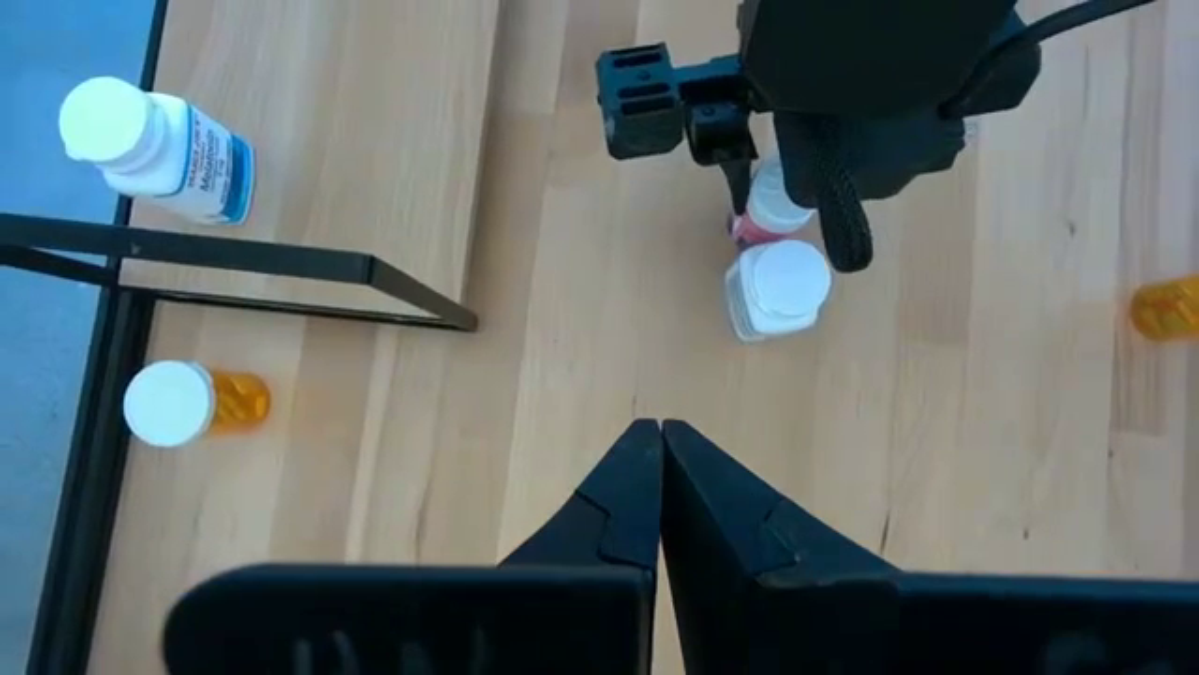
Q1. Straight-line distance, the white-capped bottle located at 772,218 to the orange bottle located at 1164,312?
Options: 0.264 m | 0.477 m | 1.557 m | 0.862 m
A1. 0.264 m

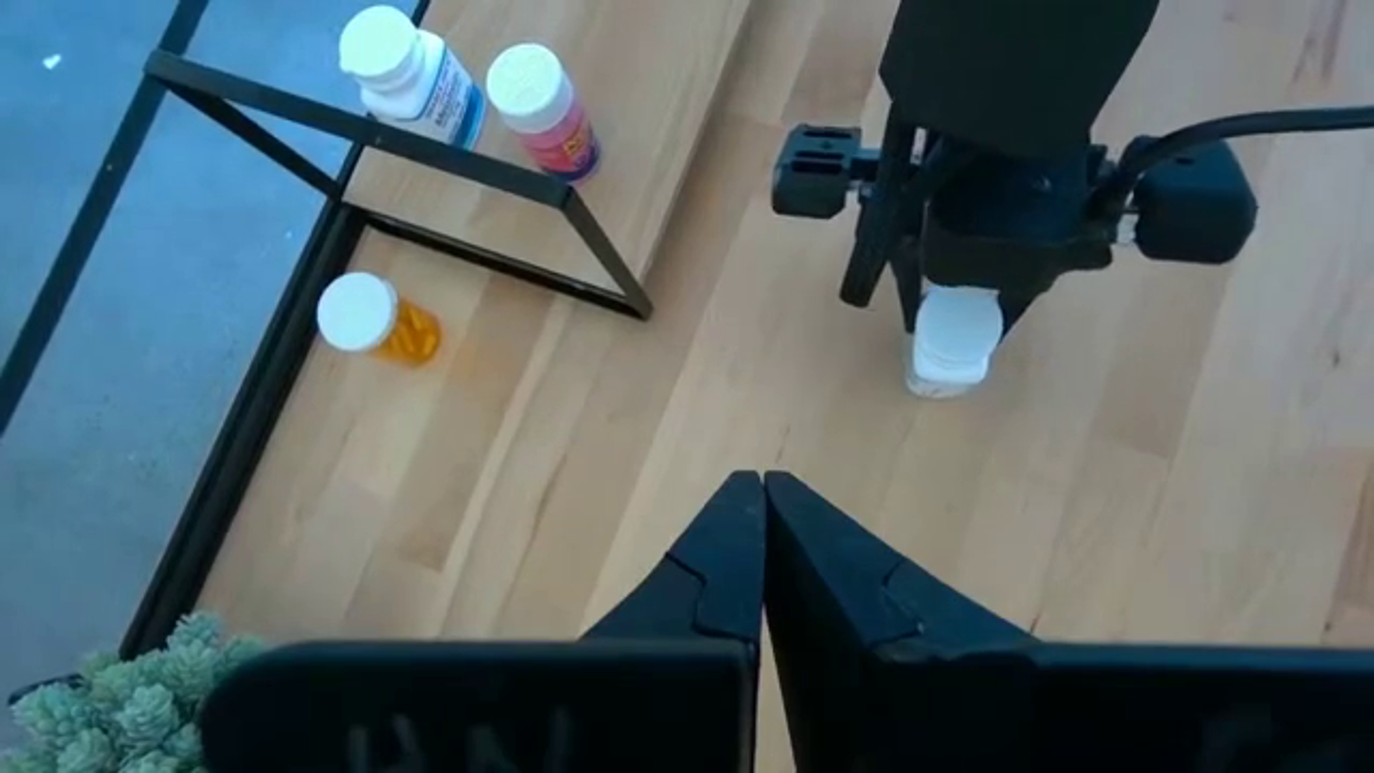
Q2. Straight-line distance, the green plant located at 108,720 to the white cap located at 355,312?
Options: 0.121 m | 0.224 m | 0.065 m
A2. 0.224 m

